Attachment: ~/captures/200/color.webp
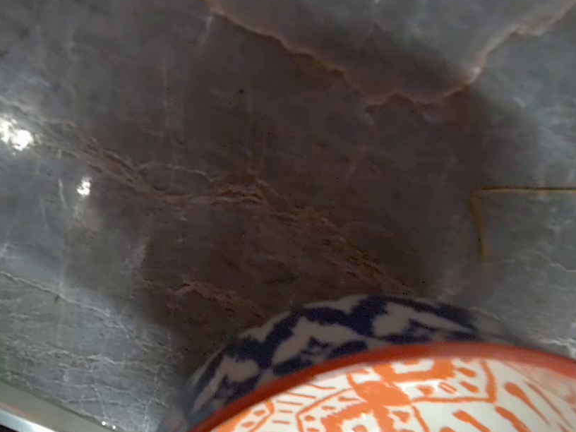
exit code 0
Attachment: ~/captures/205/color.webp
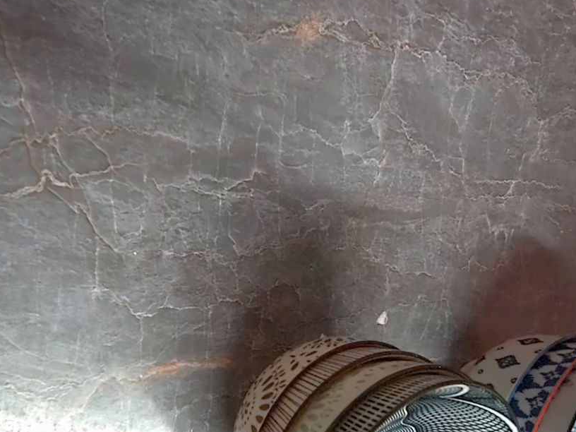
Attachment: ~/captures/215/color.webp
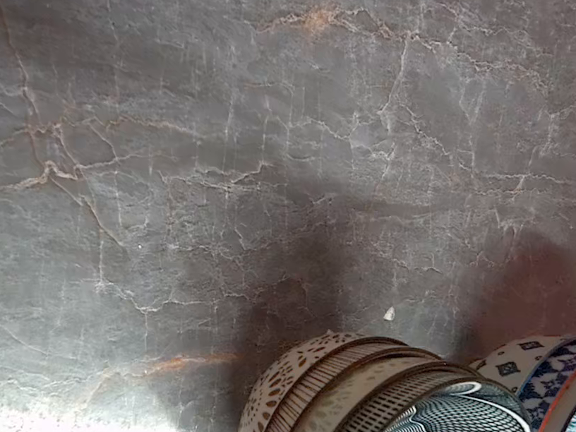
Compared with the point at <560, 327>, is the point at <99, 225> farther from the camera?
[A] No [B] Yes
[A] No
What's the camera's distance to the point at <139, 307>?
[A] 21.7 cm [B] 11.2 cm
[A] 21.7 cm
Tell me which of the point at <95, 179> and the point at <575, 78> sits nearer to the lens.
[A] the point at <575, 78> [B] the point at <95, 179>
[B] the point at <95, 179>
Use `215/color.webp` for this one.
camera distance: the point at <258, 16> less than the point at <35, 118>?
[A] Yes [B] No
[B] No
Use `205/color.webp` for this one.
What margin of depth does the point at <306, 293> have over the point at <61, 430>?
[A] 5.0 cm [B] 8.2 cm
[B] 8.2 cm
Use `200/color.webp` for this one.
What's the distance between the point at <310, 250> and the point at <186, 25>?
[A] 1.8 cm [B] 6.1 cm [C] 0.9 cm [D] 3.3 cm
[B] 6.1 cm
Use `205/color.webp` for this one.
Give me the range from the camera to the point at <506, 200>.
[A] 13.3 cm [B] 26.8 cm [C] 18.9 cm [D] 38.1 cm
[D] 38.1 cm
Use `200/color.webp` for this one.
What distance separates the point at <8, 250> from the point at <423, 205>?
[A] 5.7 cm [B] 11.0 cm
[B] 11.0 cm
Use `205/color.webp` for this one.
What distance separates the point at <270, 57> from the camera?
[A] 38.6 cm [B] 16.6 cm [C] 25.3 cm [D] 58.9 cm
[C] 25.3 cm
